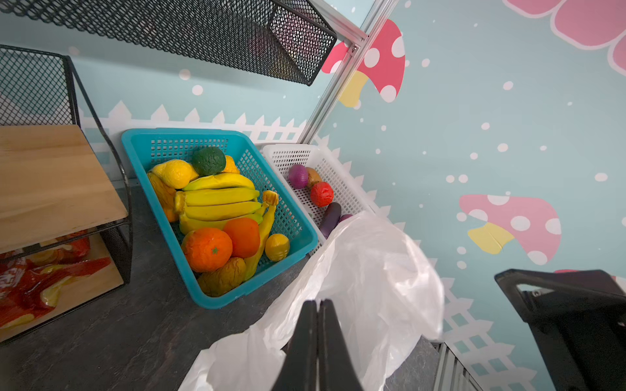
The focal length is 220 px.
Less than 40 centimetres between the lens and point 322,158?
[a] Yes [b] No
b
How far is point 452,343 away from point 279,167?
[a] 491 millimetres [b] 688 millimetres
b
